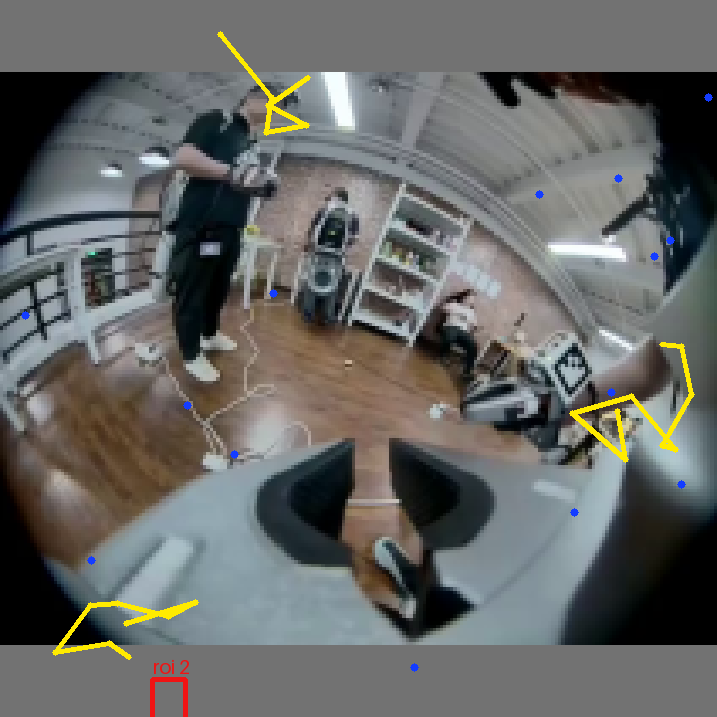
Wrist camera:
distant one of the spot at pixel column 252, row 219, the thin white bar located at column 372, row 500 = the spot at pixel column 252, row 219
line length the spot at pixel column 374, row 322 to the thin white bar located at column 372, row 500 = 195 cm
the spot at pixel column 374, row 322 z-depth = 221 cm
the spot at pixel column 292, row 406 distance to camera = 88 cm
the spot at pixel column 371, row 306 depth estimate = 266 cm
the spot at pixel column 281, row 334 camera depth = 145 cm
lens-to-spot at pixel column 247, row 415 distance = 71 cm
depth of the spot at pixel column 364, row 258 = 232 cm
